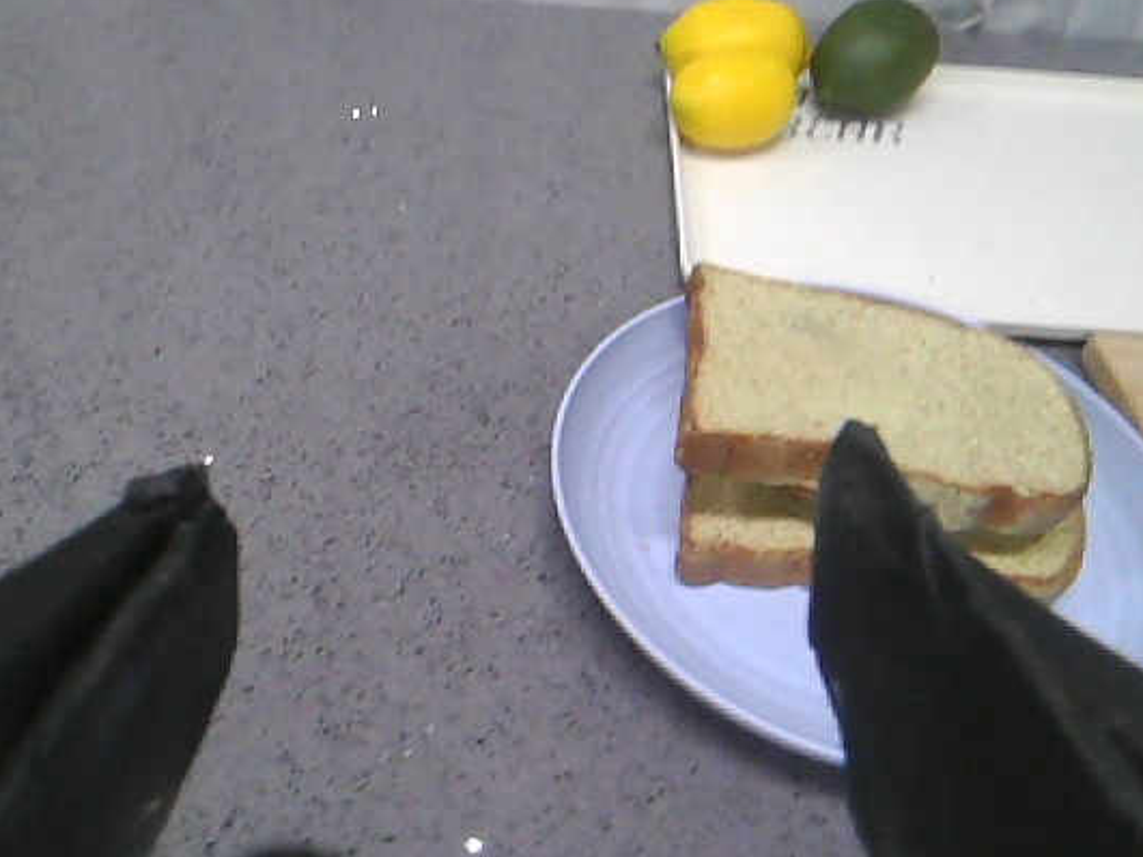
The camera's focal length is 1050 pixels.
### In this image, is the lemon near x=735, y=93 narrower than 12cm? Write 1 for yes and 0 for no.
1

### Which one is less deep in the scene, the lemon near x=735, y=93 or the plate near x=730, y=642?
Looks like the plate.

